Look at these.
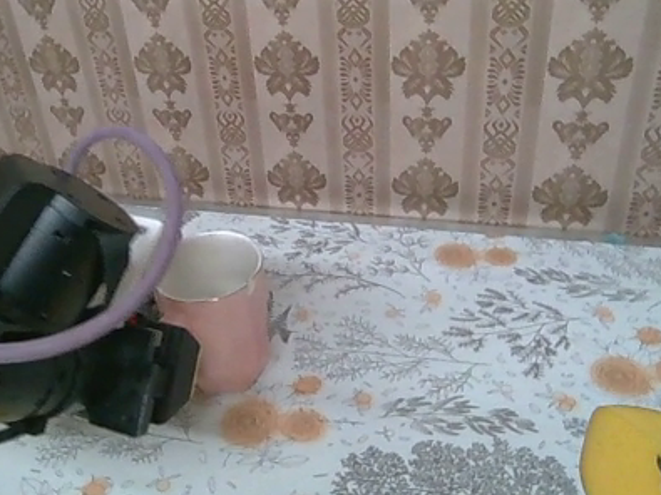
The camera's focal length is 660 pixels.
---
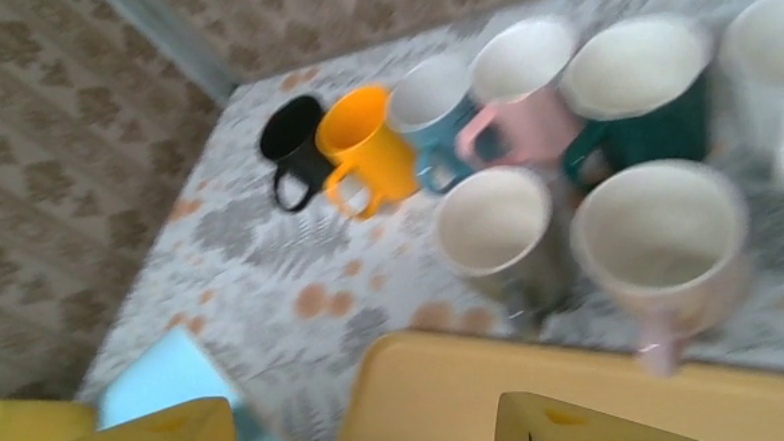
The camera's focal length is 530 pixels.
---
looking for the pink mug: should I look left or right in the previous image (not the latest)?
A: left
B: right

A: left

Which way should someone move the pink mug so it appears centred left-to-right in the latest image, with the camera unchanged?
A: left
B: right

A: left

